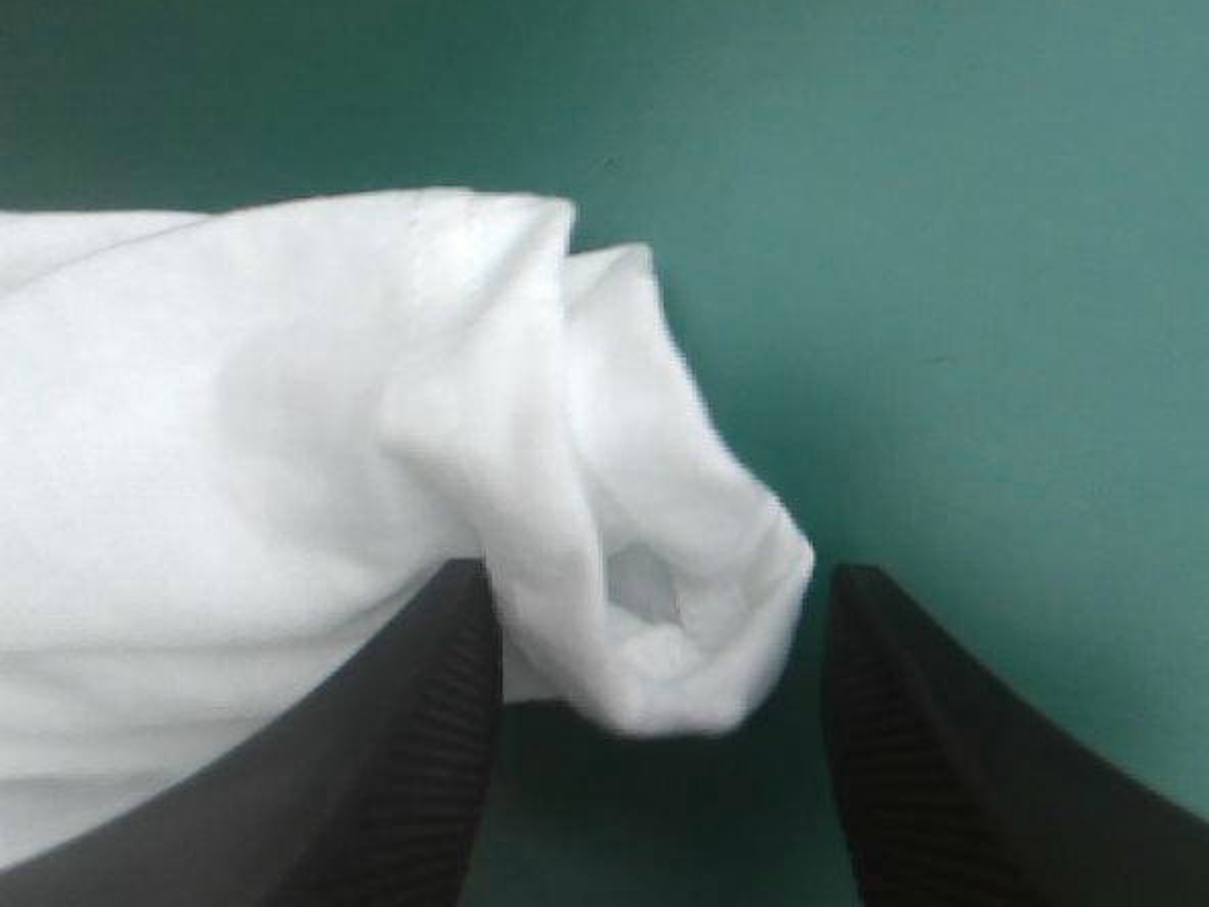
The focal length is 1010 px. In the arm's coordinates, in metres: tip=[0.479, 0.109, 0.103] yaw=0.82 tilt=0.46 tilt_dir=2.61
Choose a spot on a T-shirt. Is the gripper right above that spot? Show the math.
T-shirt: pixel (654, 603)
Where the gripper would land: (666, 627)
Offset right in the picture ≈ -0.002 m
Offset up in the picture ≈ 0.002 m
Picture right, in the arm's axes = (cos(yaw), sin(yaw)) = (cos(0.82), sin(0.82)) = (0.682, 0.731)
Picture up, in the arm's axes = (-sin(yaw), cos(yaw)) = (-0.731, 0.682)
Move = offset right × picture right + offset up × picture up = -0.002 × (0.682, 0.731) + 0.002 × (-0.731, 0.682) = (-0.003, 0.000) m
New position = tip + move = (0.479, 0.109) + (-0.003, 0.000) = (0.476, 0.109) m
Distance to move = √((-0.003)² + 0.000²) = 0.003 m
Lined up (within 0.02 m)? 0.003 < 0.02, so yes
